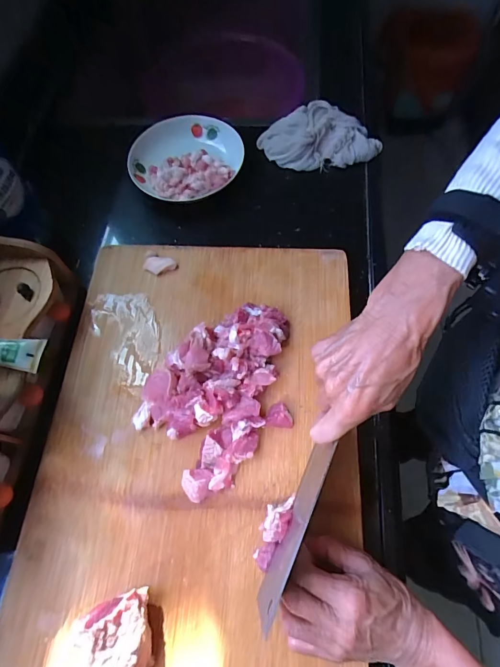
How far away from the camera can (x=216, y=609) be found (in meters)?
0.334

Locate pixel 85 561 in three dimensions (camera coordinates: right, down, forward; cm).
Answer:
(-15.7, 21.6, 35.6)

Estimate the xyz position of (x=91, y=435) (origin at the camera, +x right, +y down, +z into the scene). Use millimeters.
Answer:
(-170, 110, 404)

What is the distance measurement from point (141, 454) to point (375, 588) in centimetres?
24.5

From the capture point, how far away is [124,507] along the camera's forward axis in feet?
1.224

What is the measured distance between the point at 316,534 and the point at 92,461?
23.7 cm

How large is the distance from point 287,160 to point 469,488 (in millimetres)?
484

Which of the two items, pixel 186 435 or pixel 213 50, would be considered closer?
pixel 186 435

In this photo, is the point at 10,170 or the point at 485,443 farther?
the point at 10,170

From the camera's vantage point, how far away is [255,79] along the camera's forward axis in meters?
0.904

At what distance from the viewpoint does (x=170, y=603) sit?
1.111 feet

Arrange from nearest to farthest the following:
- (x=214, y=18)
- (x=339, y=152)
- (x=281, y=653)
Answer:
1. (x=281, y=653)
2. (x=339, y=152)
3. (x=214, y=18)

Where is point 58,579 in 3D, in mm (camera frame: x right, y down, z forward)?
(-179, 230, 351)

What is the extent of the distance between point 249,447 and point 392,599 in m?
0.169

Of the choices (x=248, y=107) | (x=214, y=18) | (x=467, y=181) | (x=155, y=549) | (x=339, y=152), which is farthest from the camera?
(x=248, y=107)

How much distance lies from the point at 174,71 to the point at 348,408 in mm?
988

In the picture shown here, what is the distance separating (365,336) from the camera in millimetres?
287

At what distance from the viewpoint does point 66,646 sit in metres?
0.328

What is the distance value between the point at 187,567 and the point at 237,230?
411mm

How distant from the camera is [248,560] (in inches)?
13.75

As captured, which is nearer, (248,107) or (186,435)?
(186,435)

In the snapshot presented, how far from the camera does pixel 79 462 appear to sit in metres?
0.392

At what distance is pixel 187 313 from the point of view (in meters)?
0.465
